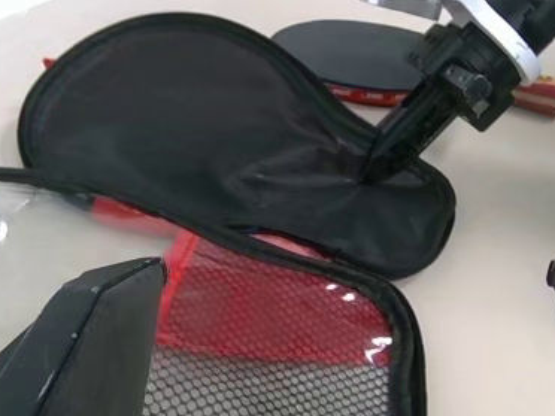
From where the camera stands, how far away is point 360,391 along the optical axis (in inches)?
8.66

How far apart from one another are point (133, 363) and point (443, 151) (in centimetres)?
35.1

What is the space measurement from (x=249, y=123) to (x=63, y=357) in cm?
31.8

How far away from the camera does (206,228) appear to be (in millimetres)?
286

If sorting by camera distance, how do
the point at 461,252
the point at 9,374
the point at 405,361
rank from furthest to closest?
the point at 461,252
the point at 405,361
the point at 9,374

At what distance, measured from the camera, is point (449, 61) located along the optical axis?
0.30 meters

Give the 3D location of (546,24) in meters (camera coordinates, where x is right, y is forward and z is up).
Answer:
(0.143, 0.304, 0.097)

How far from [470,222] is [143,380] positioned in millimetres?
285

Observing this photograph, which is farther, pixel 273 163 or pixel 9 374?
pixel 273 163

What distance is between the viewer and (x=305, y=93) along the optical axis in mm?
389

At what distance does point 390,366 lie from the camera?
0.23 m

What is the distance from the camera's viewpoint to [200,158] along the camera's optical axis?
1.157 ft

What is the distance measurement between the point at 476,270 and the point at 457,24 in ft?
0.43

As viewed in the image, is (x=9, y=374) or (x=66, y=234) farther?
(x=66, y=234)

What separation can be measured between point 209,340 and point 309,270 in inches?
2.34

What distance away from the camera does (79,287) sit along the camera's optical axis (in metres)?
0.08

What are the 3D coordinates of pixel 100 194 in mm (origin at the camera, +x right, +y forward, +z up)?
(-94, 319, 7)

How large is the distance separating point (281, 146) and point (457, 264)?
129 mm

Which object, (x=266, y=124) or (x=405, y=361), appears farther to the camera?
(x=266, y=124)

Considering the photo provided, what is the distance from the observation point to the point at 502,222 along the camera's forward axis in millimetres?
343

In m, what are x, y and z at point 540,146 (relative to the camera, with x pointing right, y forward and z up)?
(0.191, 0.416, 0.044)

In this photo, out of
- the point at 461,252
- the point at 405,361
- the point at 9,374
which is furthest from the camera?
the point at 461,252

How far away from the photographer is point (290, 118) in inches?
15.04
